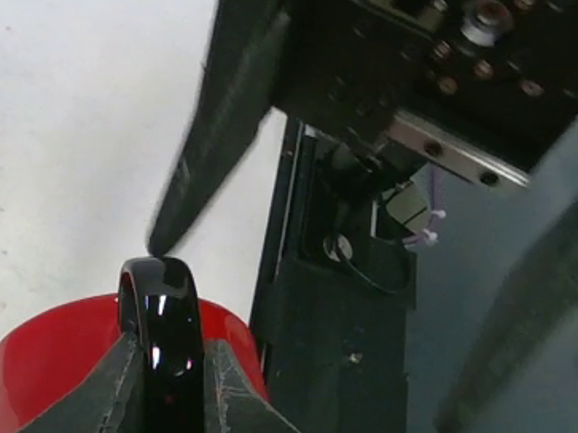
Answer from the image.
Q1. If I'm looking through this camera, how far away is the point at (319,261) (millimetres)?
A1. Roughly 582 millimetres.

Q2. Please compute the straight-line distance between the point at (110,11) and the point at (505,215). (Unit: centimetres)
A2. Approximately 47.8 centimetres.

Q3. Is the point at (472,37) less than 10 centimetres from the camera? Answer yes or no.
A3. No

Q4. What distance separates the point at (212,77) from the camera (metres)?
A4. The depth is 0.168 metres.

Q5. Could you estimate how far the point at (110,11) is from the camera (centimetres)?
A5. Around 62.7 centimetres.

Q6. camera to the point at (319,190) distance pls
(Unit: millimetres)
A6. I'd say 616 millimetres.

